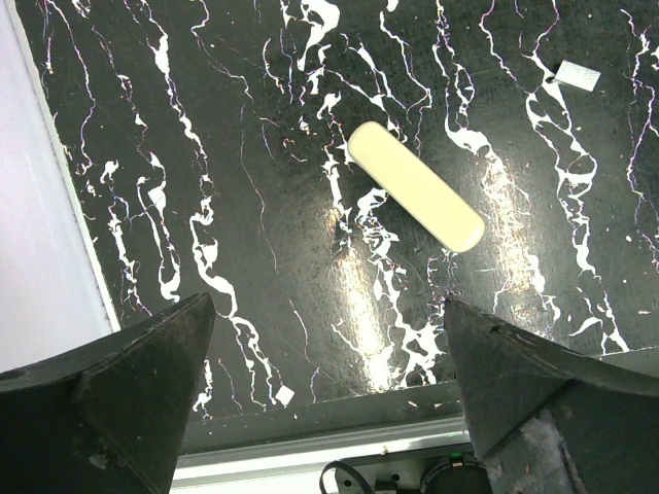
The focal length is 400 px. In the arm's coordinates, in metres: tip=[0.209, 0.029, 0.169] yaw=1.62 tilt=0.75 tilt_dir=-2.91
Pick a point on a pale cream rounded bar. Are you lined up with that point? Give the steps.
Pale cream rounded bar: at (402, 174)
Where the gripper would land, going straight down: (363, 249)
Offset right in the image ≈ 0.028 m
Offset up in the image ≈ 0.053 m
Image right, in the arm's axes = (cos(yaw), sin(yaw)) = (cos(1.62), sin(1.62)) = (-0.049, 0.999)
Image up, in the arm's axes = (-sin(yaw), cos(yaw)) = (-0.999, -0.049)
Move = offset right × image right + offset up × image up = 0.028 × (-0.049, 0.999) + 0.053 × (-0.999, -0.049) = (-0.054, 0.025) m
New position = tip + move = (0.209, 0.029) + (-0.054, 0.025) = (0.155, 0.054) m
Length of the move = √((-0.054)² + 0.025²) = 0.060 m
Lined up (within 0.02 m)? 0.060 ≥ 0.02, so no
